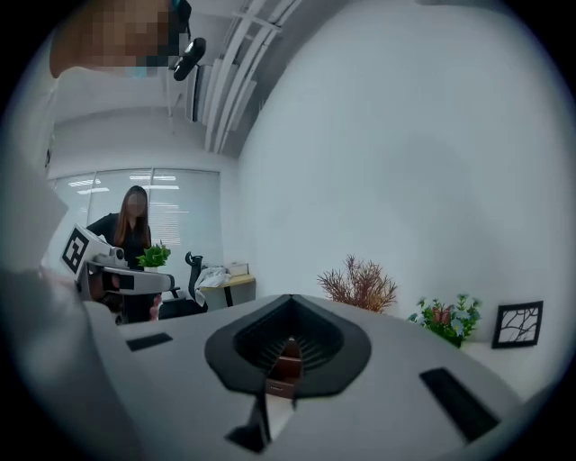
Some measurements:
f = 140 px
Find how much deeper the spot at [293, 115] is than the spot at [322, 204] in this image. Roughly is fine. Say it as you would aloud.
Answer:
One hundred sixty millimetres
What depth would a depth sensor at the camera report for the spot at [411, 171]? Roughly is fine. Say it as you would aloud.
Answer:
Three hundred three millimetres
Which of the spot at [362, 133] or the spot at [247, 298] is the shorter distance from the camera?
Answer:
The spot at [362, 133]
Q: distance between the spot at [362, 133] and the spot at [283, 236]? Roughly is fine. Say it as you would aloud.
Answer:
Seven hundred twenty millimetres
